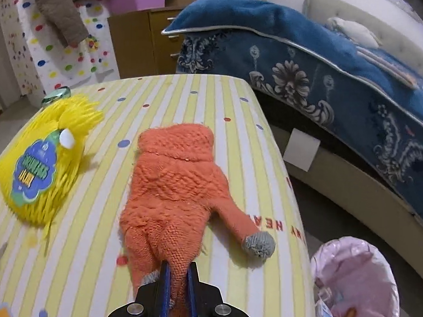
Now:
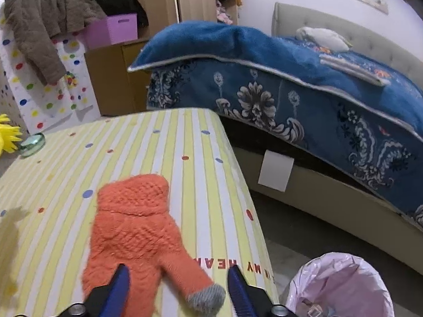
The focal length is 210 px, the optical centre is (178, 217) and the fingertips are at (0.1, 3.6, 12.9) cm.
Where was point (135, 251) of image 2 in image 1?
[182, 193]
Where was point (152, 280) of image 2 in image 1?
[201, 218]
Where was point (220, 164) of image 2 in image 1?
[261, 130]
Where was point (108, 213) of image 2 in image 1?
[152, 155]
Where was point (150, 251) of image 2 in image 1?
[198, 194]
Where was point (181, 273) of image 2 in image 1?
[232, 216]
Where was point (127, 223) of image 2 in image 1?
[173, 166]
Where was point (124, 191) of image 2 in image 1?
[169, 136]
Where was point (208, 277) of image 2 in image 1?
[259, 229]
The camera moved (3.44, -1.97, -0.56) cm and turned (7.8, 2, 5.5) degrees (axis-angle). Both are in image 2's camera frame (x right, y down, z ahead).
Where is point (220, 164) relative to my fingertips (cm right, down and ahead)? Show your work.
Same point in image 1: (261, 130)
Lens distortion: too large to triangulate
Estimated depth ≈ 26.7 cm
Right of the camera ≈ 5.6 cm
Down from the camera ≈ -7.1 cm
From the fingertips = (right, down, depth) - fingertips = (5.6, -7.1, 26.7) - (0.1, 3.6, 12.9) = (5.5, -10.7, 13.8) cm
Would the fingertips close on that exact spot? no
